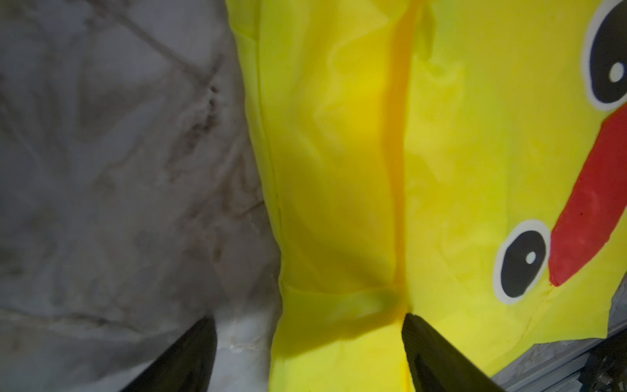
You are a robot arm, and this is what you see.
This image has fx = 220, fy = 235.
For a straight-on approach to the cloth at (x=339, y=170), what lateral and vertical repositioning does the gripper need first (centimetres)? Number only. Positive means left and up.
[-1.0, 6.4]

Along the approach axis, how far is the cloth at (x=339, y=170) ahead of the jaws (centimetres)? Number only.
0.8

